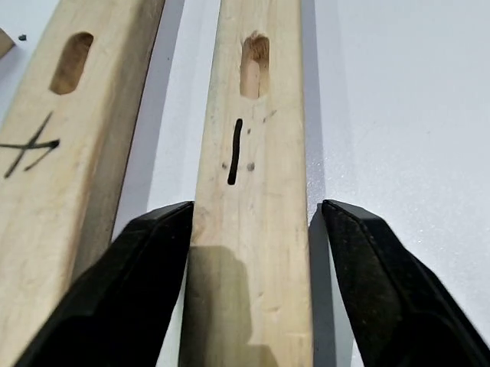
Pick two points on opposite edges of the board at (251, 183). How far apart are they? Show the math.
Actual size ≈ 4.1 cm
Opposite edges: (197, 183), (305, 183)
Size in pixels = 305 − 197 = 108 px
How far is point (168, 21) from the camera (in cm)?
15.2
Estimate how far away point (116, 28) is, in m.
0.118
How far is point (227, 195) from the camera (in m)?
0.089
